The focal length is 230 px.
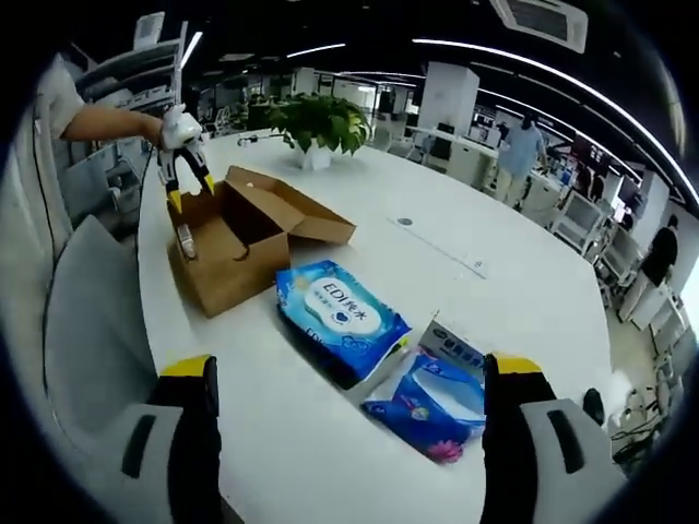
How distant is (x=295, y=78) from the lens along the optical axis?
15.743ft

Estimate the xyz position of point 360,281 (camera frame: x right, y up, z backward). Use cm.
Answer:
(1.7, -4.0, -38.7)

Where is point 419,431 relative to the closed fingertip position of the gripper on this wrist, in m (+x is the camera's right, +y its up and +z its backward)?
(0.059, -0.122, -0.049)

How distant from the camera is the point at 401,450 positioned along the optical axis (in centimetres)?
18.4

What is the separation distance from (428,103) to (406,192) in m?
5.373

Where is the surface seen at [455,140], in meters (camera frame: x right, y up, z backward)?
(1.504, 1.679, -2.739)

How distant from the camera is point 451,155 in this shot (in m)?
2.747

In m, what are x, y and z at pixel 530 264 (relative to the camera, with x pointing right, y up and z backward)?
(0.490, -0.019, -0.489)

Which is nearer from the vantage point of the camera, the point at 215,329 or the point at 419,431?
the point at 419,431

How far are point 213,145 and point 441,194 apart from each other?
138.2 centimetres

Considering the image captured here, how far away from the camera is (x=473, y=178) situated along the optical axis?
2695mm

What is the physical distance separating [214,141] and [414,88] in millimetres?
5608

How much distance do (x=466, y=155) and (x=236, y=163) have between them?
2.847 m

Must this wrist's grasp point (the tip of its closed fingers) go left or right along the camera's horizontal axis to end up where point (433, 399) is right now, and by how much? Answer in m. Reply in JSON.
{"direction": "right", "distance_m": 0.070}

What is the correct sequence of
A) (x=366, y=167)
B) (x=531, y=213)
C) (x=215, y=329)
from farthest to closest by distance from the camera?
(x=531, y=213) → (x=366, y=167) → (x=215, y=329)

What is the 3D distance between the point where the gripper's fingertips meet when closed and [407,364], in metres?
0.129

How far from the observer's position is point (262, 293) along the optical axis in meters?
0.342

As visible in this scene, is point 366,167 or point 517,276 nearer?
point 517,276

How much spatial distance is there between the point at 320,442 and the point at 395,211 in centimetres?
55.1

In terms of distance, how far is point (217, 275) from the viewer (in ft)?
0.868

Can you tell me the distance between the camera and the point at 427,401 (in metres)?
0.186

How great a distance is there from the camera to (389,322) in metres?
0.278

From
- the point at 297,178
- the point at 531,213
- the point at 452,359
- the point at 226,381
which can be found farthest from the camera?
the point at 531,213

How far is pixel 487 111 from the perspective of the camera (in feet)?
15.072

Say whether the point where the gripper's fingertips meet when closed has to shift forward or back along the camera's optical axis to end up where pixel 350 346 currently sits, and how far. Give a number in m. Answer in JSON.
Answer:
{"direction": "forward", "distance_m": 0.112}

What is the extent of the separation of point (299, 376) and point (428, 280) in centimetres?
27.9

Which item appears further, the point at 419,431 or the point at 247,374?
the point at 247,374
